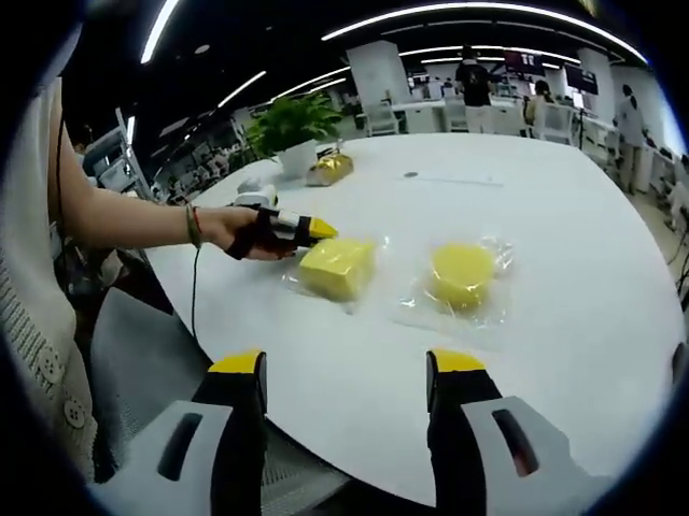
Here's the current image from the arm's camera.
Query: Which 3D move takes the potted plant at pixel [287, 129] to the round yellow block at pixel [463, 268], stated as camera left/right, up/down and forward/back distances? Answer in centimeters.
Result: 33.2 right; 44.7 down; 44.5 back
Query: Given that the round yellow block at pixel [463, 268] won't move, must the square yellow silicone block at pixel [336, 269] go left or right to reach it?
Result: right
Query: Which way in the image, up or down, should the robot move the potted plant to put it at the square yellow silicone block at pixel [336, 269]?
Result: down
Query: relative to the camera, is the square yellow silicone block at pixel [336, 269] farther or closer than the potted plant?
Result: closer
